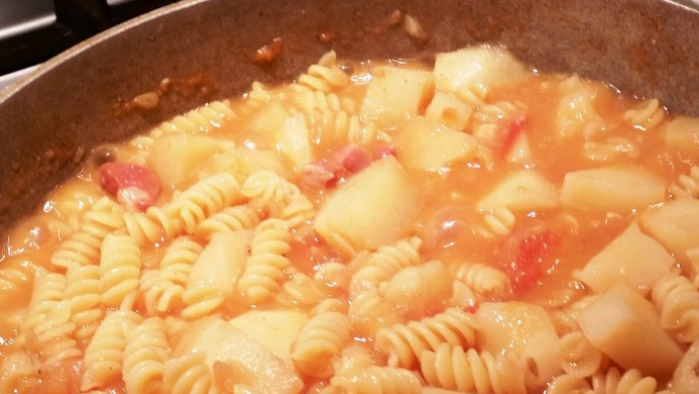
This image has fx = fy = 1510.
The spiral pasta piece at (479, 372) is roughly 1.5 cm across.
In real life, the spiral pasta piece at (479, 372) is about 4.1 cm long.
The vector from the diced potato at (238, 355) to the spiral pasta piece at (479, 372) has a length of 8.5 cm.
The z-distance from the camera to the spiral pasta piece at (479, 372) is 50.7 cm.
